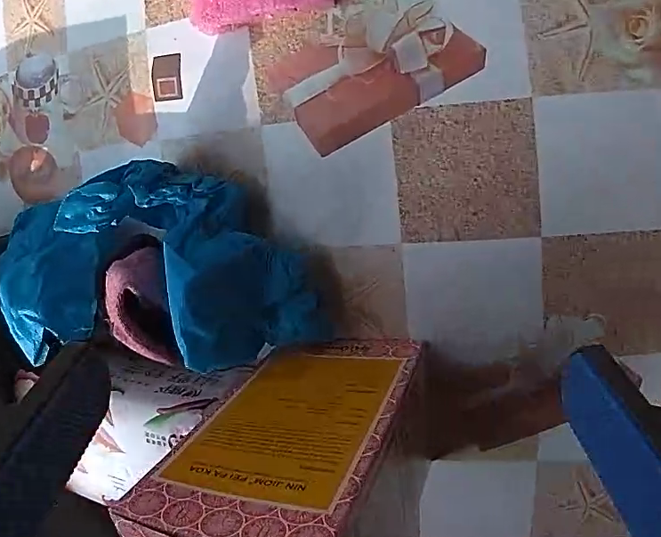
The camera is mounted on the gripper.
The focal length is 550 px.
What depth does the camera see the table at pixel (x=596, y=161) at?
Roughly 220mm
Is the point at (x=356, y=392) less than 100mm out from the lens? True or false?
False
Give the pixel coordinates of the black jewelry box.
Not visible
